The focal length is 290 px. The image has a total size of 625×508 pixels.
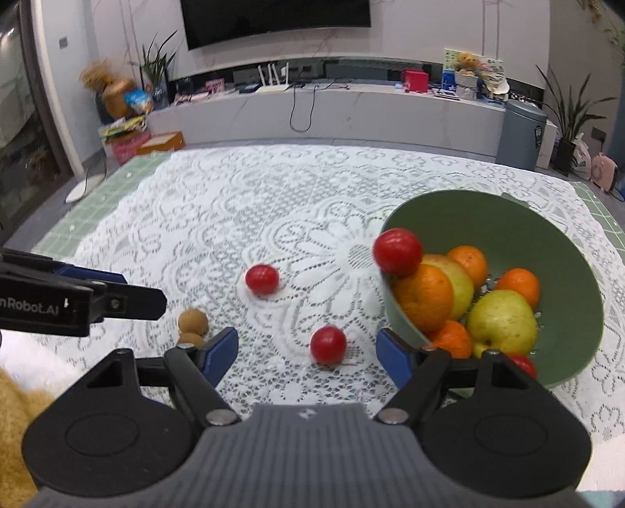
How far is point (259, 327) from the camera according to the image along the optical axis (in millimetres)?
258

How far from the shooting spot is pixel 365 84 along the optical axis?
155.7 centimetres

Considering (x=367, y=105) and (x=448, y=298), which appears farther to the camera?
(x=367, y=105)

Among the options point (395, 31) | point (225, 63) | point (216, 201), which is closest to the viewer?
point (216, 201)

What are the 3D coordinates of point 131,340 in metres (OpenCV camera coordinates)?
(-0.180, 0.079, 0.253)

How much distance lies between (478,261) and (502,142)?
1.53 metres

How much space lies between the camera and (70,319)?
0.09m

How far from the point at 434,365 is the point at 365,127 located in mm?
1729

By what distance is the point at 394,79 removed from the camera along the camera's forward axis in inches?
61.99

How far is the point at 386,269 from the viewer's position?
17.3 centimetres

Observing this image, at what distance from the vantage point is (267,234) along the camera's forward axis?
14.02 inches

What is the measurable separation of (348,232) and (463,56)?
1755 millimetres

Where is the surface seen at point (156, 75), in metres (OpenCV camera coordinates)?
(-1.152, -1.420, 1.661)

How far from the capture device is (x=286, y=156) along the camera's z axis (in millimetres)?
528

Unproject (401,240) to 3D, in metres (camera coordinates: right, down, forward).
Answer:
(0.055, -0.013, 0.166)

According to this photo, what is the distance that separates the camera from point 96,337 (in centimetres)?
25.6

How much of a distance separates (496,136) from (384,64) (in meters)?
0.83

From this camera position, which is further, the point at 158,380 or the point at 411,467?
the point at 158,380

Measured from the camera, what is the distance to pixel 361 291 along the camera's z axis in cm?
27.9

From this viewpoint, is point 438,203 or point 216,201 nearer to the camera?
point 438,203

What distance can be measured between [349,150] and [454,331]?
0.43 m

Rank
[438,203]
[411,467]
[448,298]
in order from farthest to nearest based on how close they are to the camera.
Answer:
[438,203] → [448,298] → [411,467]

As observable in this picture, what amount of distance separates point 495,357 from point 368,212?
308 millimetres
